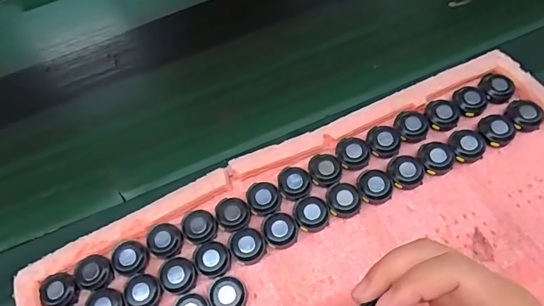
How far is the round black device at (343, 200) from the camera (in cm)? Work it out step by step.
Opposite edges: (326, 200), (361, 200)
Physical size ≈ 3.1 cm
Size in pixels = 361 - 326 = 35 px
Focal length ≈ 420 px
Distance = focal length · physical size / size in pixels = 420 · 3.1 / 35 = 37.2 cm
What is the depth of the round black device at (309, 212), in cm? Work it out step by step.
Opposite edges: (311, 196), (311, 232)
Physical size ≈ 3.1 cm
Size in pixels = 232 - 196 = 36 px
Distance = focal length · physical size / size in pixels = 420 · 3.1 / 36 = 36.2 cm
